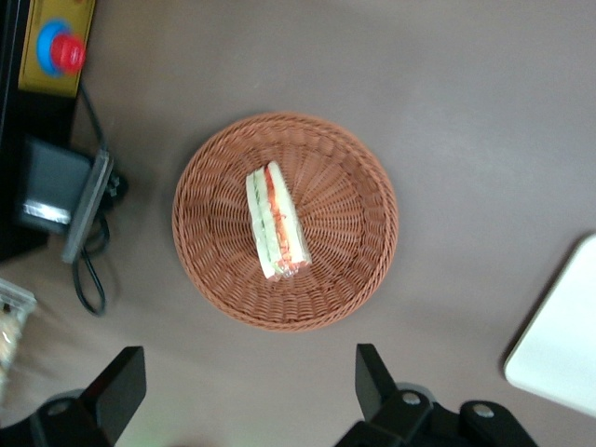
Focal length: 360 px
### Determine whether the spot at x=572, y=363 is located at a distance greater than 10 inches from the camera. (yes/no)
yes

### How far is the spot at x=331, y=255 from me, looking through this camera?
51.9 centimeters

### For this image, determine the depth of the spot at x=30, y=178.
43.1 centimeters

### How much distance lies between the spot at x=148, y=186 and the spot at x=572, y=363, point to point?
69.6 centimeters

